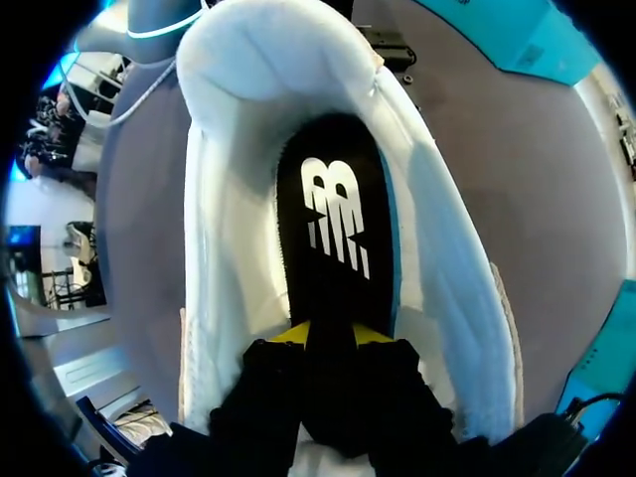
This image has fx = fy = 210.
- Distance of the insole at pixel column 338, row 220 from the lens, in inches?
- 3.7 inches or so.
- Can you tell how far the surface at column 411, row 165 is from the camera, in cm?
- The surface at column 411, row 165 sits about 5.4 centimeters away.
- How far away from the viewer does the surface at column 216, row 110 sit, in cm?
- Depth: 4.7 centimeters.
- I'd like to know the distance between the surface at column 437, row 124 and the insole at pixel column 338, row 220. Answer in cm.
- Roughly 11.5 centimeters.
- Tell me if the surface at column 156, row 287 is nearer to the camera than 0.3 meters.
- Yes
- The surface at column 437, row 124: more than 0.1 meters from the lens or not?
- Yes
